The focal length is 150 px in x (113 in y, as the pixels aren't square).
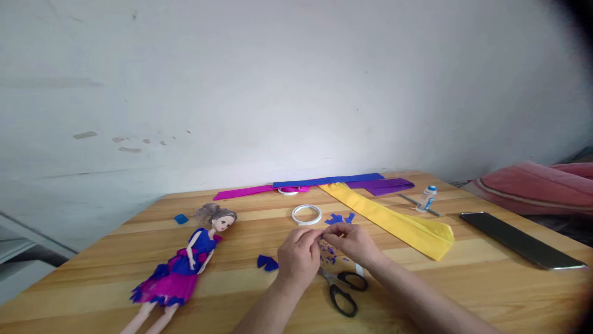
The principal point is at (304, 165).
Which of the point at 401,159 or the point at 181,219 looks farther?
the point at 401,159

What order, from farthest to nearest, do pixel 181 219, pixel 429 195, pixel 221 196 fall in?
pixel 221 196 > pixel 181 219 > pixel 429 195

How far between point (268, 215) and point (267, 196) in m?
0.122

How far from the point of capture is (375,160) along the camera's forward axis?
27.59 inches

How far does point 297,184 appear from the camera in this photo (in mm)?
637

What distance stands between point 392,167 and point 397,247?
501mm

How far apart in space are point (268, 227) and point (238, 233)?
0.267ft

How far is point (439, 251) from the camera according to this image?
1.061ft

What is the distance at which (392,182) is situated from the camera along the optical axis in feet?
1.952

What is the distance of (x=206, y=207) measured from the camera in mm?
443

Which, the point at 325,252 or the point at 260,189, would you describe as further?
the point at 260,189

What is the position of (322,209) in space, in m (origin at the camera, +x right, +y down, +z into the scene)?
(0.061, 0.193, 0.483)

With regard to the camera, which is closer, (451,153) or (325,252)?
(325,252)

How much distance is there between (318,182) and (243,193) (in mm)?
326

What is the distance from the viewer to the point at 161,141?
0.534 m

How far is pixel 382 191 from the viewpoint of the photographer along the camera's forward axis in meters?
0.568

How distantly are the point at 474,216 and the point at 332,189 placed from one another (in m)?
0.407

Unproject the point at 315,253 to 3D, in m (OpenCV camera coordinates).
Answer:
(0.020, 0.211, 0.266)

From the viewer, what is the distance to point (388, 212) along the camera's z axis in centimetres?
44.7

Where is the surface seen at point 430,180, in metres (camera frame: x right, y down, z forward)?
(0.543, 0.082, 0.628)

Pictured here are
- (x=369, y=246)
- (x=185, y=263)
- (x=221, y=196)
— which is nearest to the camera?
(x=369, y=246)

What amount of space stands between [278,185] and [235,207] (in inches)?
7.80

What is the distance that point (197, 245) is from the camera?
0.332 meters
